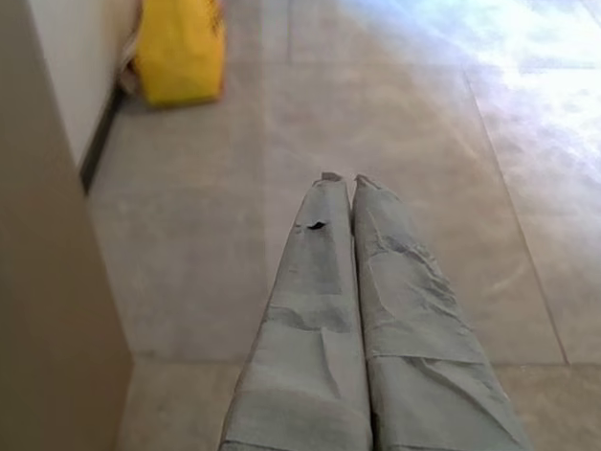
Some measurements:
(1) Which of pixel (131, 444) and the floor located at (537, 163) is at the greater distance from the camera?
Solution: The floor located at (537, 163)
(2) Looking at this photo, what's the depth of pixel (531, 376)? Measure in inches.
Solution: 34.2in
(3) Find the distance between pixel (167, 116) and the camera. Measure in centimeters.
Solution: 131.0cm
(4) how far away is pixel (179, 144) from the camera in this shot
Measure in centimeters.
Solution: 123.8cm
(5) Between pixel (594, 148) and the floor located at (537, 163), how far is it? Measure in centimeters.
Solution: 13.8cm
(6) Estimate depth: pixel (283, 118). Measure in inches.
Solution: 51.7in
